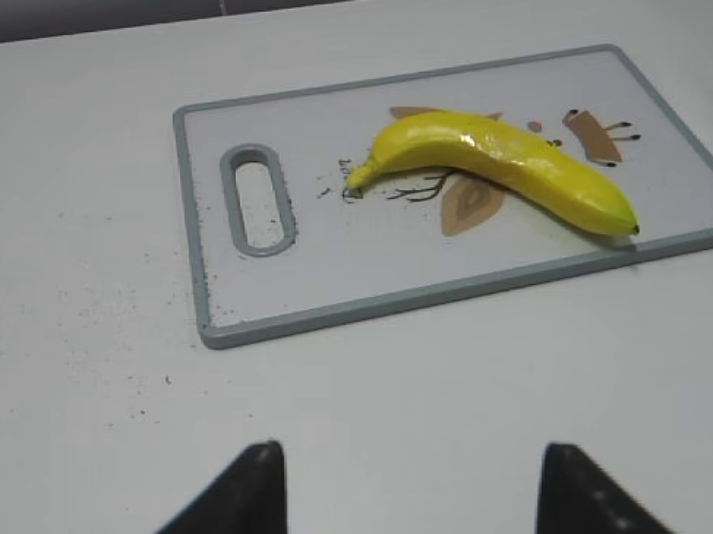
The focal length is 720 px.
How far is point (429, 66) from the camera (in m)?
0.567
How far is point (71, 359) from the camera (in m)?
0.392
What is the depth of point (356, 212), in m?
0.455
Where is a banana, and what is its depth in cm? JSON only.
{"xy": [514, 158], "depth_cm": 44.6}
